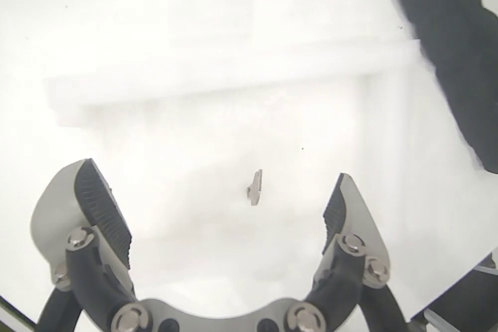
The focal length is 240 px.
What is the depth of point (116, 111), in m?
0.189
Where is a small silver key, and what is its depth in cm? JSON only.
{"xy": [255, 186], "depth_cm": 20.2}
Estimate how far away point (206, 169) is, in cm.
19.8
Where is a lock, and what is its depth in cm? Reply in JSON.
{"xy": [467, 53], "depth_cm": 18.2}
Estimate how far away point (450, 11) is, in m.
0.173
